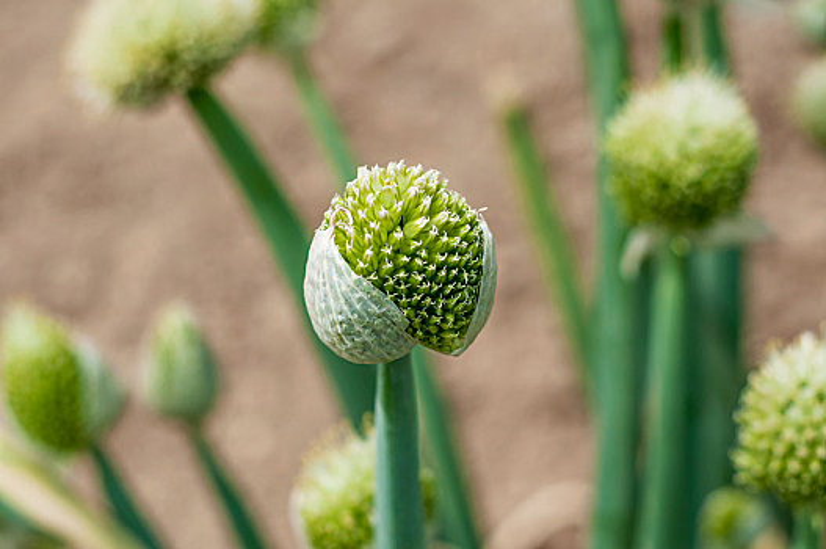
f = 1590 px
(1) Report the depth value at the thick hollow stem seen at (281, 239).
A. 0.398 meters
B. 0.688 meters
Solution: A. 0.398 meters
